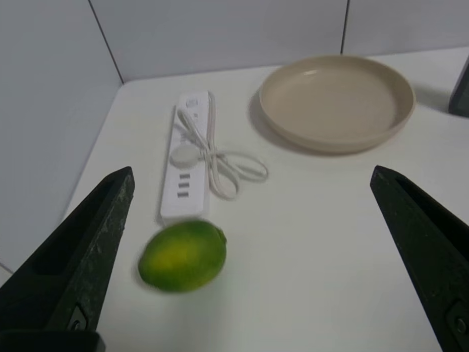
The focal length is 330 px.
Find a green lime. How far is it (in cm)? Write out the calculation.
Pixel: (181, 262)
Opposite edges: (140, 258), (226, 254)
Size in pixels = √((226 - 140)² + (258 - 254)²) = 86 px
Physical size ≈ 8.1 cm
Depth = focal length · physical size / size in pixels = 330 · 8.1 / 86 = 31.1 cm
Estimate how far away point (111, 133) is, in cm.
52.0
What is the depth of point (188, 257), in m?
0.30
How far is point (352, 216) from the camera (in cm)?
36.2
